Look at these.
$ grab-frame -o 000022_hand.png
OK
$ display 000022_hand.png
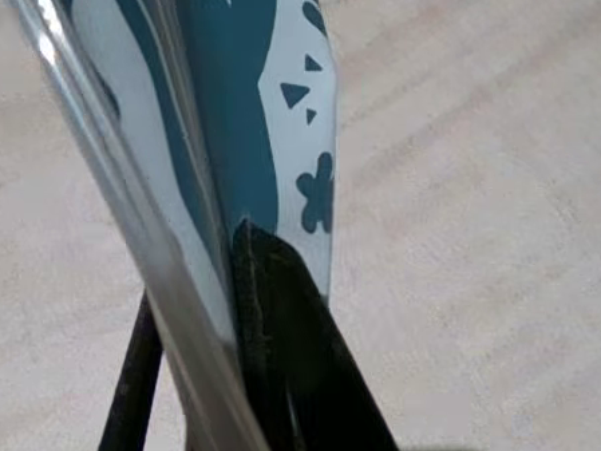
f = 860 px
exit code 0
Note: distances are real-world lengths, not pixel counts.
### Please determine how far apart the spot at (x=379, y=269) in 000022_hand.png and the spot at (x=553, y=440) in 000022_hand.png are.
about 43 millimeters

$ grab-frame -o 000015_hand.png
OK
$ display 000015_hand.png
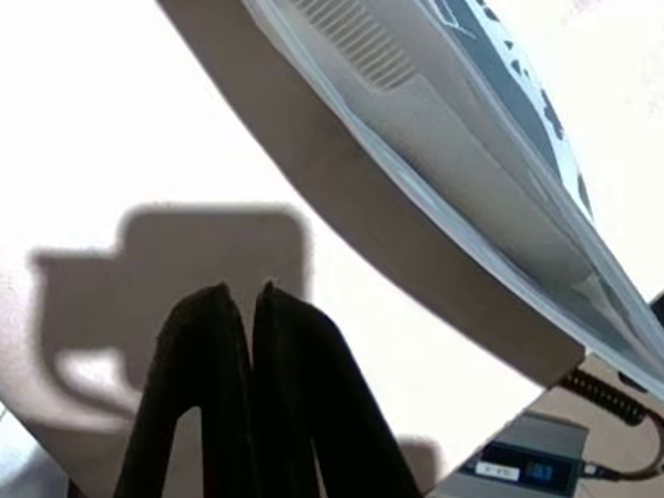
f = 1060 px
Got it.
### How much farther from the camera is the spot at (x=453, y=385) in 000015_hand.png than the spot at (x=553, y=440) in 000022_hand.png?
132 millimeters

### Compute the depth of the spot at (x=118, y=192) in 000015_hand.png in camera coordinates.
about 276 millimeters

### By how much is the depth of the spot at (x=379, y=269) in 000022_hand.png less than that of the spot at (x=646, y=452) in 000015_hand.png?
973 millimeters

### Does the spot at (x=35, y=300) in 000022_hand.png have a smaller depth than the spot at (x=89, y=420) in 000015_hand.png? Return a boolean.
true

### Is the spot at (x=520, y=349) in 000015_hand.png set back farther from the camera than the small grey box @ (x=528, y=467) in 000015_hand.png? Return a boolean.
false

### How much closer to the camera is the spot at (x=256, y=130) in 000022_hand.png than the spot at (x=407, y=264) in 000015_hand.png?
146 millimeters

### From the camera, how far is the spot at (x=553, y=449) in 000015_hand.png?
about 1086 millimeters

